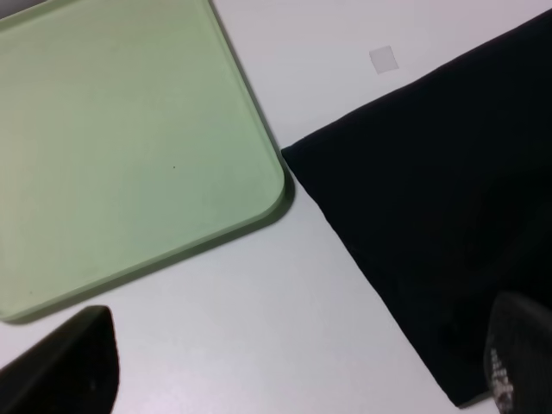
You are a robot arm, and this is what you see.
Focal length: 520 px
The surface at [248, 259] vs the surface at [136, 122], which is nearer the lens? Pretty sure it's the surface at [248, 259].
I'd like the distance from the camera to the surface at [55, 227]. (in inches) 17.6 in from the camera.
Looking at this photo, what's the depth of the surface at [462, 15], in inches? Somewhere near 18.9 in.
